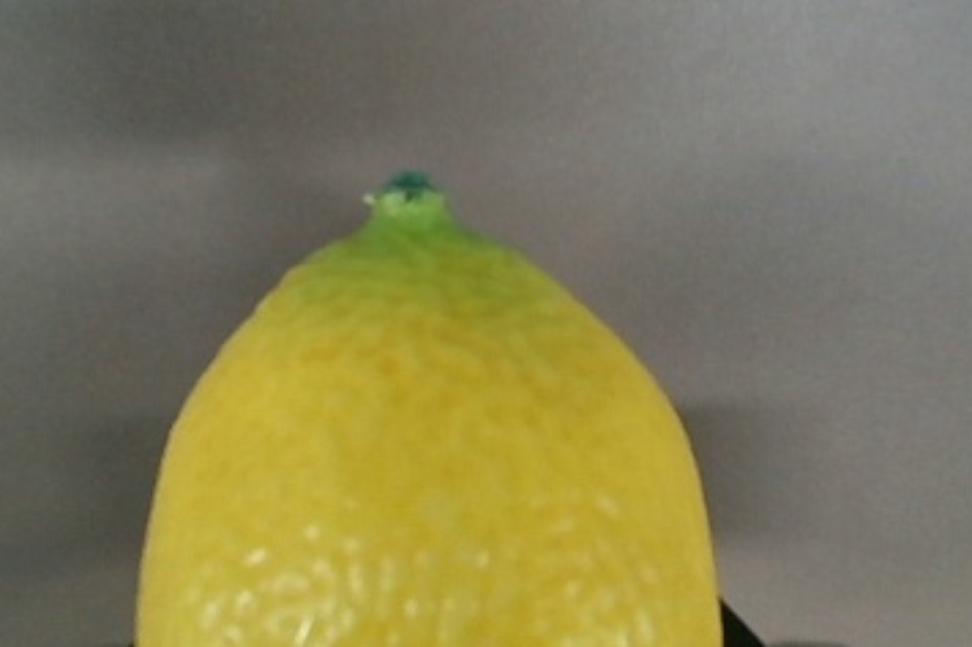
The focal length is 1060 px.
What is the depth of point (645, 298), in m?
0.188
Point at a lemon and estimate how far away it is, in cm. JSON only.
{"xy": [432, 607], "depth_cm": 9.2}
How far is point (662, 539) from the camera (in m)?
0.106
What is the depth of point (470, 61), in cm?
17.9
